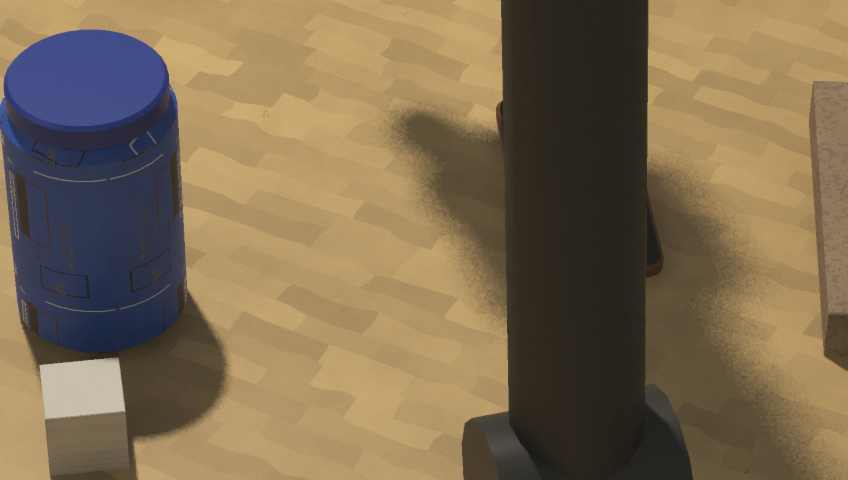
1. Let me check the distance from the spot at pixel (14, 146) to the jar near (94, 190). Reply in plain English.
They're about 0.04 m apart.
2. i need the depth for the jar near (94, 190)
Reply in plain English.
About 1.60 m from the camera.
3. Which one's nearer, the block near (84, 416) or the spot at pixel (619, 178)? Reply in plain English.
The spot at pixel (619, 178).
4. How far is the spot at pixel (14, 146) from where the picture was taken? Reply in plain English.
It's roughly 1.60 m from the lens.
